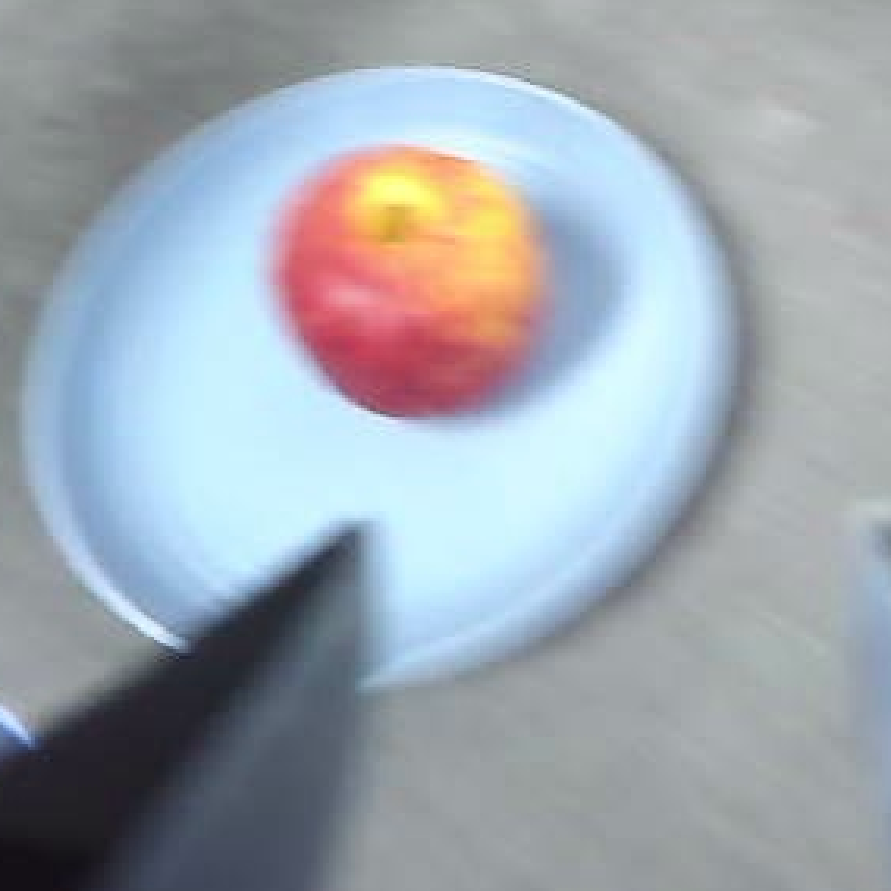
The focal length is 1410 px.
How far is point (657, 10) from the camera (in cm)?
49.5
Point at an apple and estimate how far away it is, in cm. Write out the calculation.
Position in the image: (412, 277)
Edges: (274, 282), (547, 282)
Apparent size = 547 - 274 = 273 px
Actual size ≈ 7.1 cm
Distance from the camera = focal length × actual size / apparent size = 1410 × 7.1 / 273 = 36.7 cm
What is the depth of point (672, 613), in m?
0.393
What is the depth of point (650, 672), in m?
0.386
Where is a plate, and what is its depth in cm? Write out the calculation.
Position in the image: (607, 412)
Edges: (49, 298), (720, 444)
Apparent size = √((720 - 49)² + (444 - 298)²) = 687 px
Actual size ≈ 21.5 cm
Distance from the camera = focal length × actual size / apparent size = 1410 × 21.5 / 687 = 44.1 cm
